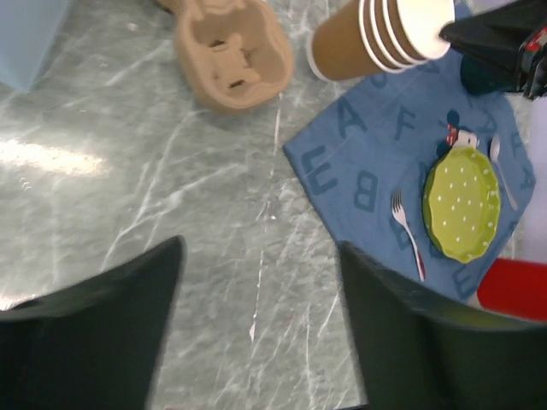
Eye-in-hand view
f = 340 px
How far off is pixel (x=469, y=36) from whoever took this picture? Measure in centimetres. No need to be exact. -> 30
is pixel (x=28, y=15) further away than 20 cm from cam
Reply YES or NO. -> YES
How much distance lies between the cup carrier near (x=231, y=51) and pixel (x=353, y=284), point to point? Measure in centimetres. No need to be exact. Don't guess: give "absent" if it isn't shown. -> 32
